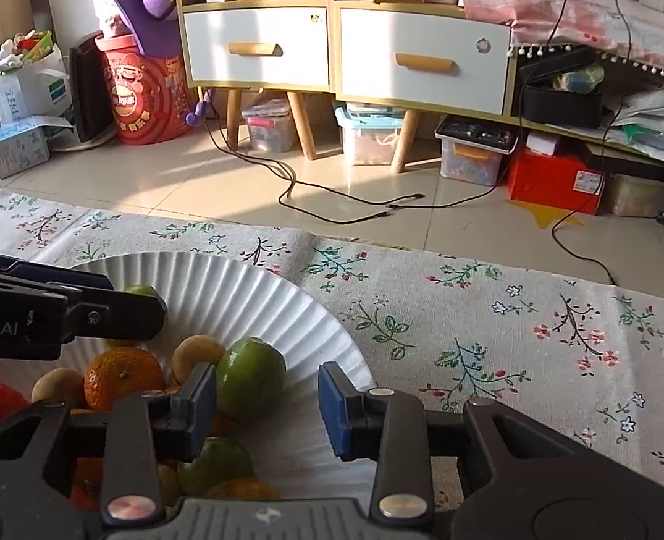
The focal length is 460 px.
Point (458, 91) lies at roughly 894 millimetres from the camera.
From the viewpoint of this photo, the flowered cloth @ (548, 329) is 239 millimetres away.
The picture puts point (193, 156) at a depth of 1156 millimetres.
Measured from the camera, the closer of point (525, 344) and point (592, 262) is point (525, 344).
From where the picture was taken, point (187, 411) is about 94 millimetres away.
